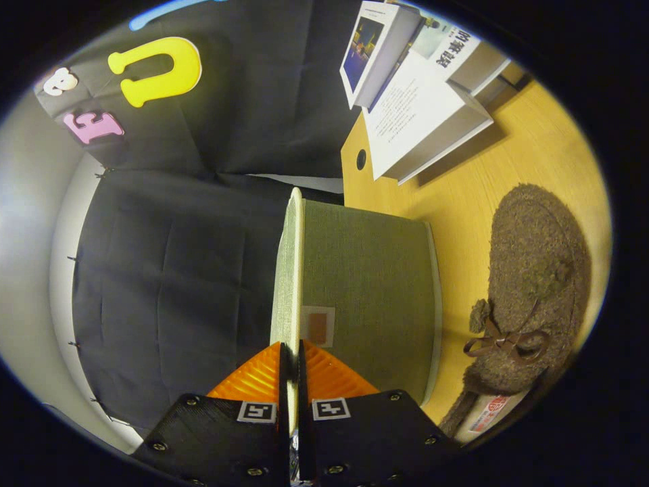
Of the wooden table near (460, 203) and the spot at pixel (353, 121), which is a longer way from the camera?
the spot at pixel (353, 121)

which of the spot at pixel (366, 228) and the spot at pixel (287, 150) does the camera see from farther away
the spot at pixel (287, 150)

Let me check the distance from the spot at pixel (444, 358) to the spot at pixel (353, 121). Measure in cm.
~67.3 cm

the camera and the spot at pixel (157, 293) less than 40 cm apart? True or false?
false

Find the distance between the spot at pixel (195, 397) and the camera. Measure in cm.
~5.5 cm

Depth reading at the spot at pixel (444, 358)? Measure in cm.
~19.1 cm

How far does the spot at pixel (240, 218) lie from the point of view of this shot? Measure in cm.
~90.9 cm

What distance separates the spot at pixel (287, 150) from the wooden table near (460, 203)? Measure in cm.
~70.1 cm

